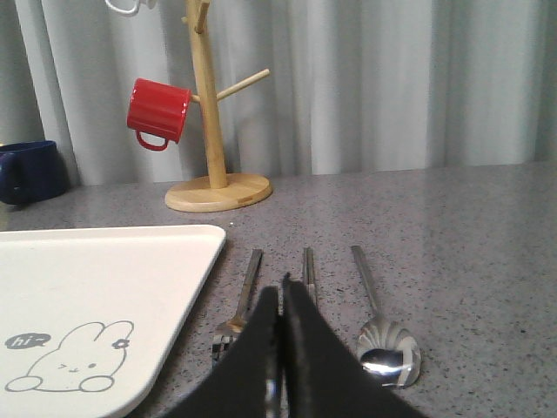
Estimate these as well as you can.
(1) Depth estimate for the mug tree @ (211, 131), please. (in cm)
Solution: Approximately 57.4 centimeters.
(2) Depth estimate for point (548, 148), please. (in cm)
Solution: Approximately 65.2 centimeters.
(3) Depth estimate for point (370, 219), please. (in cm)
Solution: Approximately 47.9 centimeters.
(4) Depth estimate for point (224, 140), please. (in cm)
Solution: Approximately 68.4 centimeters.
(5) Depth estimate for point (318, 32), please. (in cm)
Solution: Approximately 60.7 centimeters.
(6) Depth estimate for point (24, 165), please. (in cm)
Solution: Approximately 61.7 centimeters.
